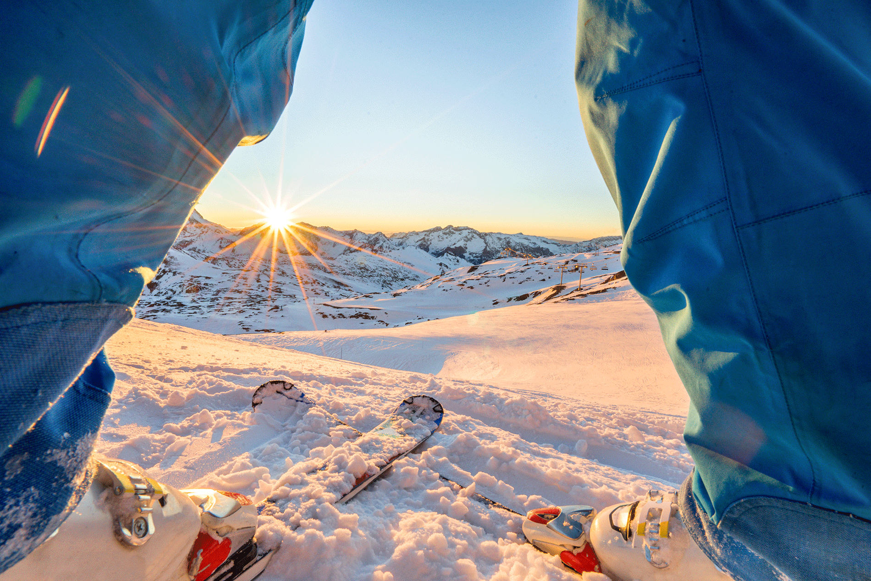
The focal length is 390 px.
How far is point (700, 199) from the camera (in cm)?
33.6
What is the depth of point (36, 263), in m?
0.294
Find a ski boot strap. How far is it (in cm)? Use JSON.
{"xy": [130, 500], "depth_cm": 39.4}
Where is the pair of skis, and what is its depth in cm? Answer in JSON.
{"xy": [357, 443], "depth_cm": 69.3}
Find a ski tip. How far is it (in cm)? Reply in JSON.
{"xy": [278, 391], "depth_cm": 84.8}
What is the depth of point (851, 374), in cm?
30.2
